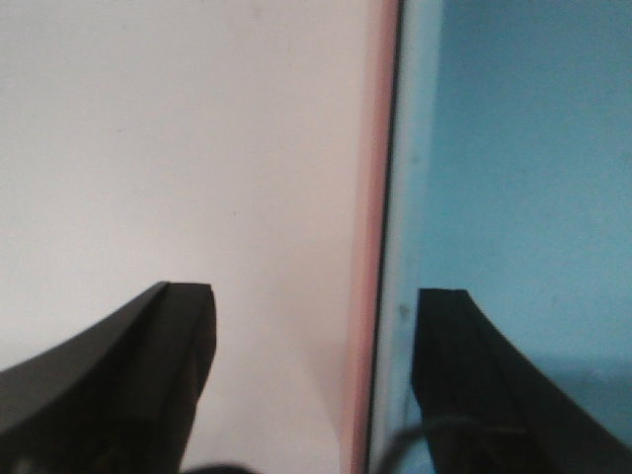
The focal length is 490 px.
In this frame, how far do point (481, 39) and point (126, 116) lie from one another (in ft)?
0.477

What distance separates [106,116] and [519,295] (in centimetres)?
19.1

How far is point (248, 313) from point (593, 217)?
0.500 feet

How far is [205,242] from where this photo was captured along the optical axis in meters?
0.222

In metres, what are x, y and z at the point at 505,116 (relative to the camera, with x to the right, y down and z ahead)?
(0.077, -0.039, 0.188)

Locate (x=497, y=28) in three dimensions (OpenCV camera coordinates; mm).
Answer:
(70, -69, 180)

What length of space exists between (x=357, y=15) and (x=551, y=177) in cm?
10.0

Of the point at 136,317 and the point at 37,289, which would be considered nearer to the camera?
the point at 136,317

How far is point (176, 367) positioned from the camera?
86 mm

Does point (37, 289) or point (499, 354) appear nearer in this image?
point (499, 354)

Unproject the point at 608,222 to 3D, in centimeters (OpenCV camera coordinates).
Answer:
(12.4, 0.2, 20.1)

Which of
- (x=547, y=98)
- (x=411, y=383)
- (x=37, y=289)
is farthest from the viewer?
(x=37, y=289)

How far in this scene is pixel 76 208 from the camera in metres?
0.221

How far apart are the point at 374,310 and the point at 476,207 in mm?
61

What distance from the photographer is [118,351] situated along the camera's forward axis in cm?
8.4

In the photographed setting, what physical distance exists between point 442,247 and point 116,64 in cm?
15.5

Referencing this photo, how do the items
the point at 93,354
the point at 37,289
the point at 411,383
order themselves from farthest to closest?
1. the point at 37,289
2. the point at 411,383
3. the point at 93,354

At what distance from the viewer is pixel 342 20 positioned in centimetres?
19.5

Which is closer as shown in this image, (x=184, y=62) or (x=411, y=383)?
(x=411, y=383)

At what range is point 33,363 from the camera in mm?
78

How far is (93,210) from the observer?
221 mm

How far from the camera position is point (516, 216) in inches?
7.83

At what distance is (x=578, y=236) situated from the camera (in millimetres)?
202
